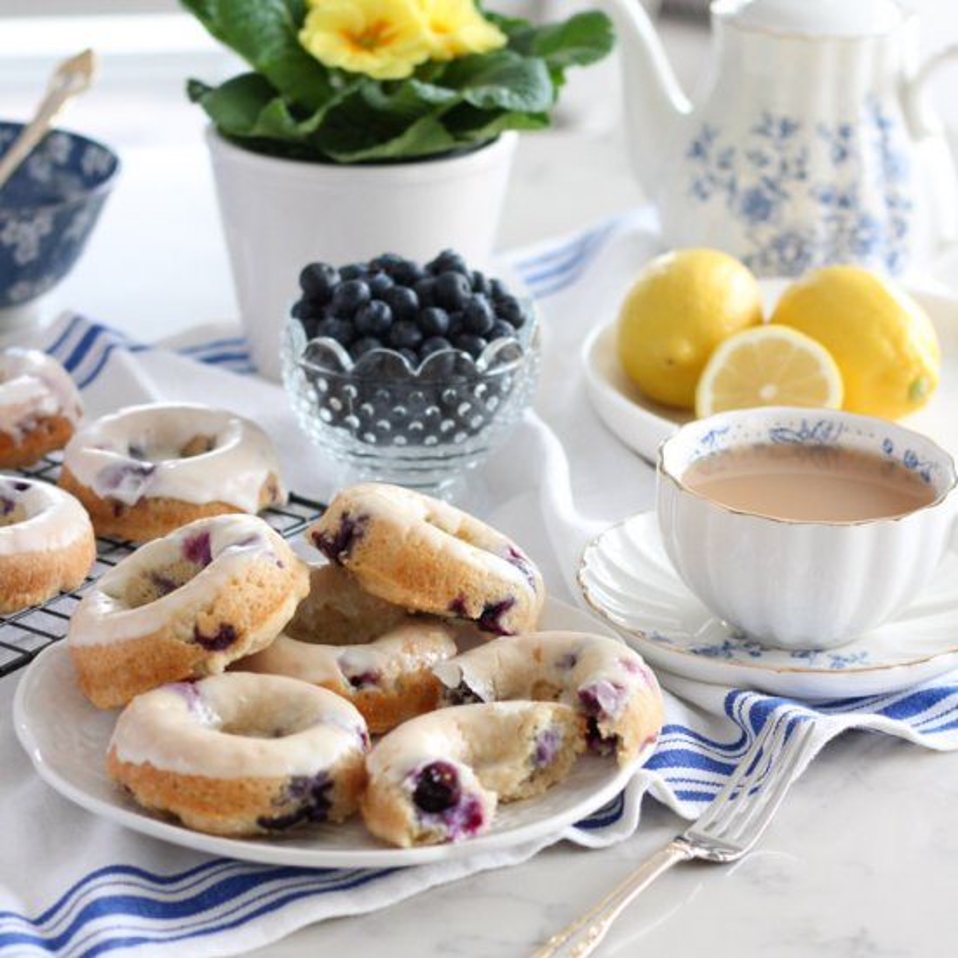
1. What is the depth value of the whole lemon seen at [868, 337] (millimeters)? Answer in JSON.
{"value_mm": 1035}
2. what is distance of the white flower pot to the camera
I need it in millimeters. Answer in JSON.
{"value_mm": 1121}
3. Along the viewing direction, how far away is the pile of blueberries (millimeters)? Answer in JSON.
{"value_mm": 996}
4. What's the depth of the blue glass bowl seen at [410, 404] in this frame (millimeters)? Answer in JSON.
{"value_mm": 997}
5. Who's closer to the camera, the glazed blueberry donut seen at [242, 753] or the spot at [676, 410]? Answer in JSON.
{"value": "glazed blueberry donut seen at [242, 753]"}
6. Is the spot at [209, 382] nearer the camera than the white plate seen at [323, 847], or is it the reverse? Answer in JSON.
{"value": "white plate seen at [323, 847]"}
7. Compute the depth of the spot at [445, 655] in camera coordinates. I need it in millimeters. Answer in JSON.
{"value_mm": 843}
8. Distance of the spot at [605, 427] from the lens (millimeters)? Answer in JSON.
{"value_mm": 1091}
